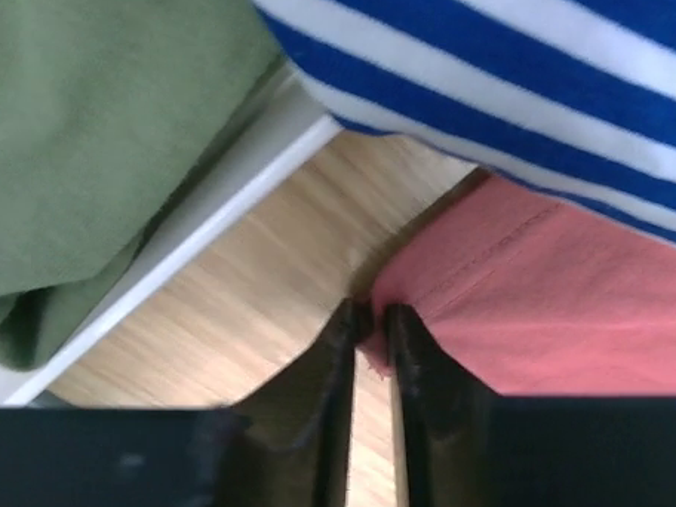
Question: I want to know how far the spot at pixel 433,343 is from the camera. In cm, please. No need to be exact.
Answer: It's about 12 cm away.

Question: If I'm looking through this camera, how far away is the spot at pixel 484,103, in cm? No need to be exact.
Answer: Depth: 6 cm.

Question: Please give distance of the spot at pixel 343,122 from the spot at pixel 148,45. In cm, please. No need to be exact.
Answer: 3 cm or so.

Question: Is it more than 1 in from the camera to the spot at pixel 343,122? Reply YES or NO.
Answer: YES

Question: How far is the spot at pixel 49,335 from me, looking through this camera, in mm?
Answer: Close to 95 mm.

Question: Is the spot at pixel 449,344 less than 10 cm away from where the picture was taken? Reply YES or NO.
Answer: NO

